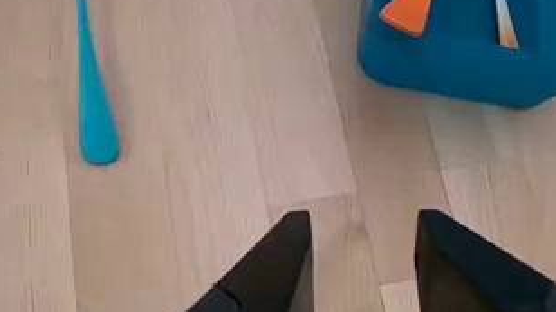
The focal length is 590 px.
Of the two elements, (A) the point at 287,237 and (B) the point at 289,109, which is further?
(B) the point at 289,109

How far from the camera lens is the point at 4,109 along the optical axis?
296 mm

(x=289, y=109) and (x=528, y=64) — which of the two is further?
(x=289, y=109)

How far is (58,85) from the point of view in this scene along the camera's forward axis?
0.993ft

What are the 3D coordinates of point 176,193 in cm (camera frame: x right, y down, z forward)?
(-4.9, 1.8, 29.0)

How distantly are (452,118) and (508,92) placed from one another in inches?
1.27

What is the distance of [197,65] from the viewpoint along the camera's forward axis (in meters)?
0.314

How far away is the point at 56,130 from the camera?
0.295 meters

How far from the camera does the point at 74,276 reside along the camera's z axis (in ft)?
0.893

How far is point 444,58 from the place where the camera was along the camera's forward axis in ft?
0.897

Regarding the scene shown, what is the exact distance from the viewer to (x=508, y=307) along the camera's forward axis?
6.9cm

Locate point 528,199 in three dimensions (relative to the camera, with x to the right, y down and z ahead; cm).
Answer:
(13.3, 2.3, 30.7)

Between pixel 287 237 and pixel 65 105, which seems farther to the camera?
pixel 65 105

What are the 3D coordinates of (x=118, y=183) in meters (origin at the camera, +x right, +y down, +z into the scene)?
(-0.077, 0.013, 0.289)

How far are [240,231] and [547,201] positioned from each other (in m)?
0.164

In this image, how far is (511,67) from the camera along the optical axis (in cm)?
27.3

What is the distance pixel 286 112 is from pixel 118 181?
9.1cm

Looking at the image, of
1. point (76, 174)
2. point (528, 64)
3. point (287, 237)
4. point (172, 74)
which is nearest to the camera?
point (287, 237)

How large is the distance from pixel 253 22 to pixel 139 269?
14.5cm

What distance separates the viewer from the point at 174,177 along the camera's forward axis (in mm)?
292

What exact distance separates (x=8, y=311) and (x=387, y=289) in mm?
174

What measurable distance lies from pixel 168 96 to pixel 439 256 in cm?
23.8

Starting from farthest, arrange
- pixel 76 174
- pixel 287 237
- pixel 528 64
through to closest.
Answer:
pixel 76 174 > pixel 528 64 > pixel 287 237
